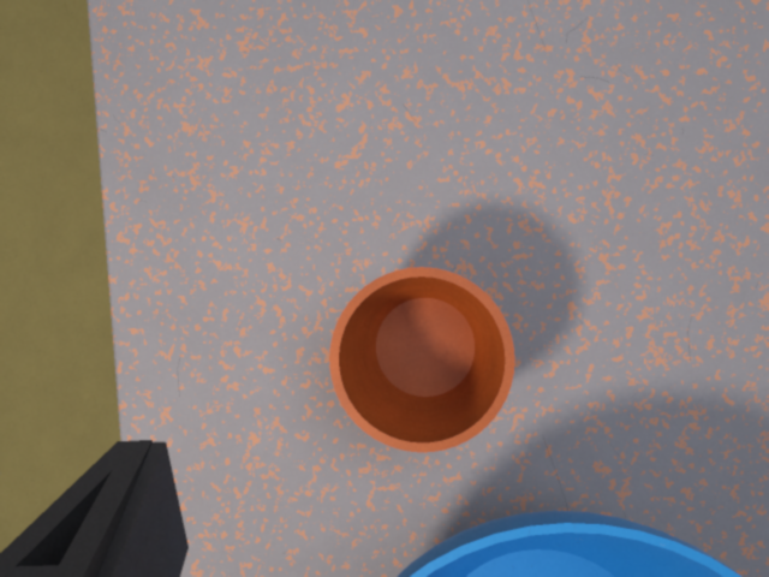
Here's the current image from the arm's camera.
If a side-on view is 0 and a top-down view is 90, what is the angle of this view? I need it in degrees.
86
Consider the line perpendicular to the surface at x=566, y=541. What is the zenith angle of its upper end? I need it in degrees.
56
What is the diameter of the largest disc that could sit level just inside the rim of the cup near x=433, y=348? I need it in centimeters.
8
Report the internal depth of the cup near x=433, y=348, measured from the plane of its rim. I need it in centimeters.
8
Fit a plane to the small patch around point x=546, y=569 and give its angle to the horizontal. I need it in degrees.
0
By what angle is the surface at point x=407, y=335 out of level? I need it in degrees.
0
